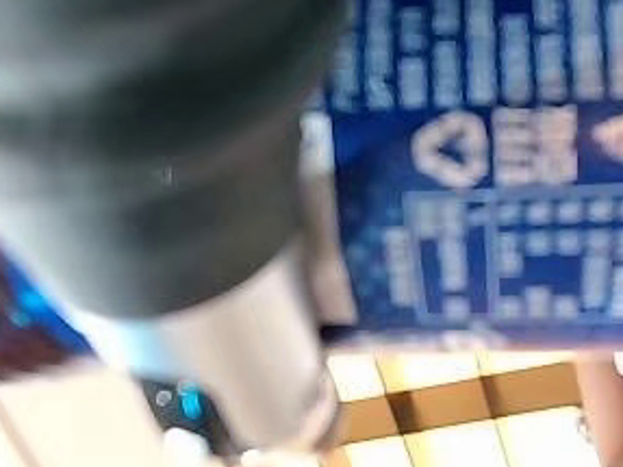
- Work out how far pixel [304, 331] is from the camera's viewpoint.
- 82 millimetres
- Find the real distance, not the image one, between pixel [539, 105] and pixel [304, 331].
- 37 millimetres
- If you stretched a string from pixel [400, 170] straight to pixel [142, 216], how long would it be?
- 28 millimetres
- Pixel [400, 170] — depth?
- 74 millimetres
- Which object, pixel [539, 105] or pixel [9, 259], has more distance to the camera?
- pixel [9, 259]
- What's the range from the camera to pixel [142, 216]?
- 63 millimetres
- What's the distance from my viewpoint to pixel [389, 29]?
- 72 millimetres
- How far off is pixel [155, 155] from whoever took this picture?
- 58 millimetres
